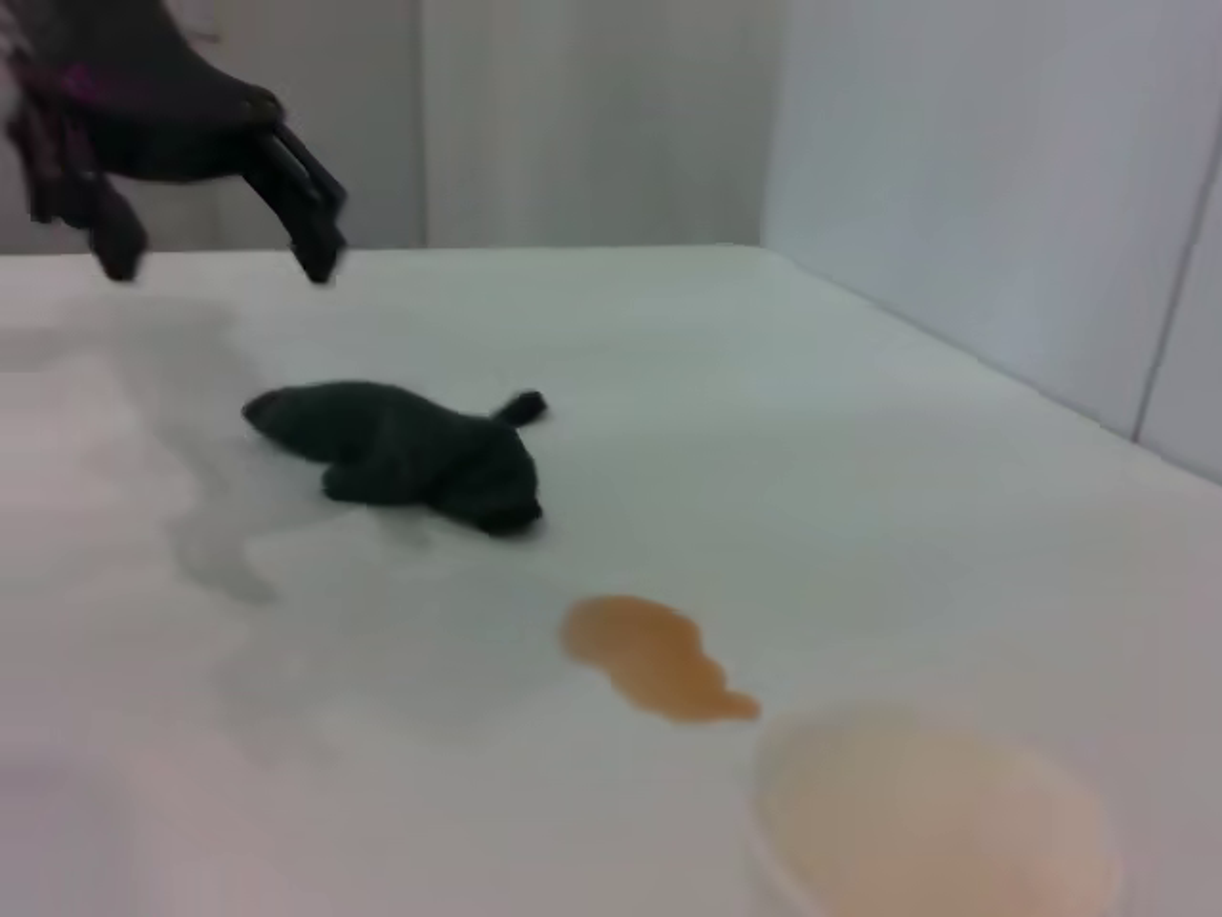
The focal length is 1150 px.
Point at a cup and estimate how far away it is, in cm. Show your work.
Pixel: (936, 822)
Opposite edges: (753, 810), (1106, 810)
Size in pixels = 1106 − 753 = 353 px
Actual size ≈ 10.8 cm
Distance from the camera = focal length × actual size ÷ size in pixels = 1150 × 10.8 ÷ 353 = 35.2 cm
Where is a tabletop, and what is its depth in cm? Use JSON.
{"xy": [764, 383], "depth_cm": 64.5}
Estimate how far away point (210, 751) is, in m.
0.33
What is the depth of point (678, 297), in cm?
76.9
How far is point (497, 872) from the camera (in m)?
0.30
